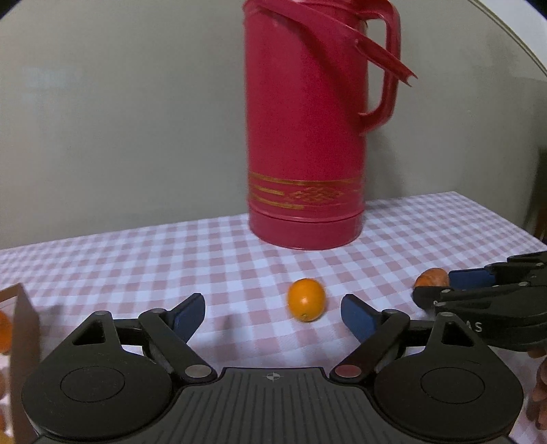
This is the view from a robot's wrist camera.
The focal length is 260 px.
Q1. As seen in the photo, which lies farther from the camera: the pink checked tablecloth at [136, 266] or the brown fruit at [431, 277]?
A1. the pink checked tablecloth

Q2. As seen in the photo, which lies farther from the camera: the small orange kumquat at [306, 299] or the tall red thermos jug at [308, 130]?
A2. the tall red thermos jug

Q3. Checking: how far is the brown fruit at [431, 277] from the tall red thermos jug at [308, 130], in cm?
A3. 17.5cm

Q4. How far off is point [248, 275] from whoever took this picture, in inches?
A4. 9.5in

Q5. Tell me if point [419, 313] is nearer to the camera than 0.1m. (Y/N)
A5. N

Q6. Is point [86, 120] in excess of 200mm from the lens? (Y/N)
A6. Y

